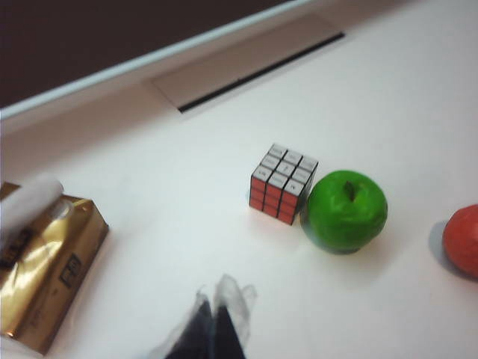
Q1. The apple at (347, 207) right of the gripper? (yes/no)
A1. yes

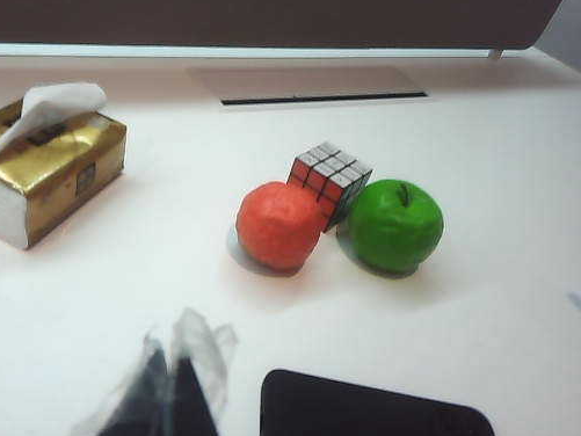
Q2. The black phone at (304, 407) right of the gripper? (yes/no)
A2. yes

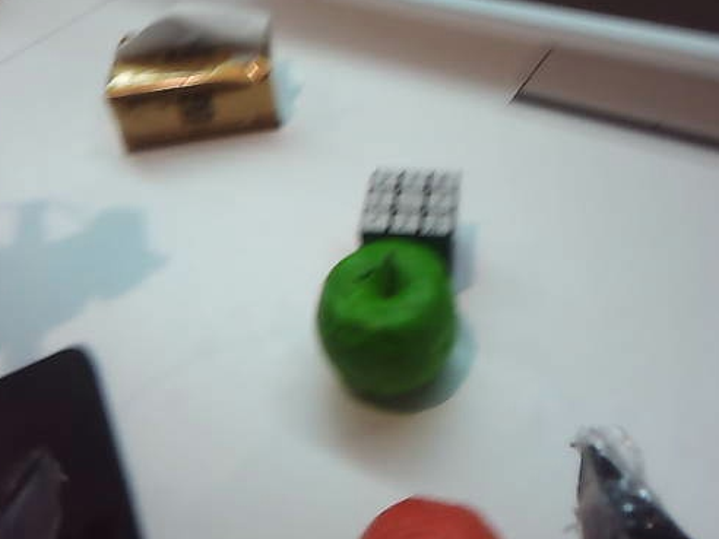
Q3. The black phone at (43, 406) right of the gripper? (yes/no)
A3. no

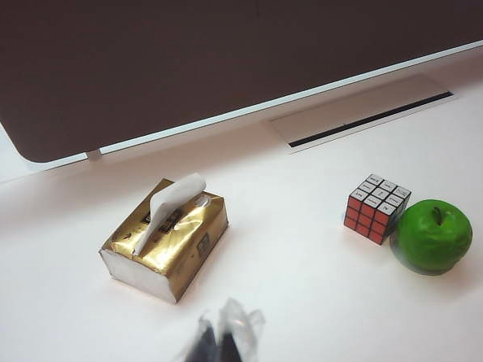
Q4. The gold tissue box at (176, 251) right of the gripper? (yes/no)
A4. no

